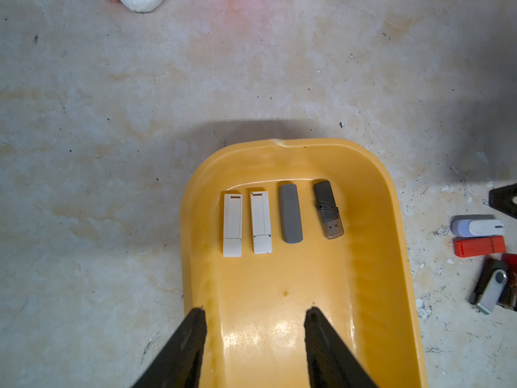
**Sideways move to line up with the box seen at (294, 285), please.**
3.4 cm right.

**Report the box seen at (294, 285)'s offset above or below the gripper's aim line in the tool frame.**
8.3 cm down.

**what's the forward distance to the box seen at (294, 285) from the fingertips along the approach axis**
9.1 cm.

